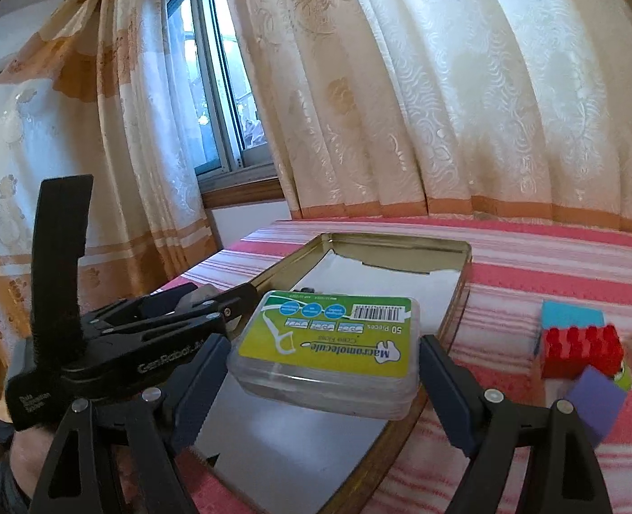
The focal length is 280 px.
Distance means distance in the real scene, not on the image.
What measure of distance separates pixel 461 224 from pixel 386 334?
408mm

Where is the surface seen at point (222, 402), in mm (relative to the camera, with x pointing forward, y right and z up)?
(198, -78, -120)

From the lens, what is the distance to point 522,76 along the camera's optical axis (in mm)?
262

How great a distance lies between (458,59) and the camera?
33.3 cm

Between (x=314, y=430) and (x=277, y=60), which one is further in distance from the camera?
(x=277, y=60)

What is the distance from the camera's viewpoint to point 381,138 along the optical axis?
465 mm

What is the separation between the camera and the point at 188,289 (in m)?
0.218

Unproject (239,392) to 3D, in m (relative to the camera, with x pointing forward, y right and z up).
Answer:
(0.206, -0.064, -0.113)

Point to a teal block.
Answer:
(572, 315)

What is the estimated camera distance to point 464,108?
0.376m

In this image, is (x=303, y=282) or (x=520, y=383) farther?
(x=303, y=282)

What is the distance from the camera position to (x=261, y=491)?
0.120 metres

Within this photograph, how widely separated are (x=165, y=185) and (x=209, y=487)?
0.899m

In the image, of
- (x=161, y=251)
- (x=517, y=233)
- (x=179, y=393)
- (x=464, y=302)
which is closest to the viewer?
(x=179, y=393)

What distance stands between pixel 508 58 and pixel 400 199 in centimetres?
33.8

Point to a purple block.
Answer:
(599,398)

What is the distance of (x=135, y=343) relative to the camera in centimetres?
9.5

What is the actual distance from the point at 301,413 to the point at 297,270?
0.190 meters

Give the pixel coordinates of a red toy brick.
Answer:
(581,350)

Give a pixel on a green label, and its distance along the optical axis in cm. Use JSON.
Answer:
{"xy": [328, 349], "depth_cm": 10.3}

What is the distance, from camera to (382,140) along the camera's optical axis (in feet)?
1.529
